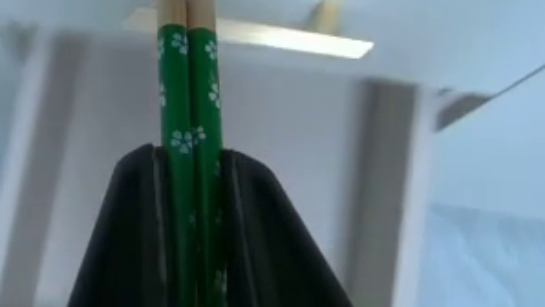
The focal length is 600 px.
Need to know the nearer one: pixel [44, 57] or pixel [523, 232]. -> pixel [44, 57]
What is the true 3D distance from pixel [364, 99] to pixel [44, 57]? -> 355 mm
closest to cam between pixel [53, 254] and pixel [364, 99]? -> pixel [53, 254]
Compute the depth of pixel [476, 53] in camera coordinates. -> 501 mm
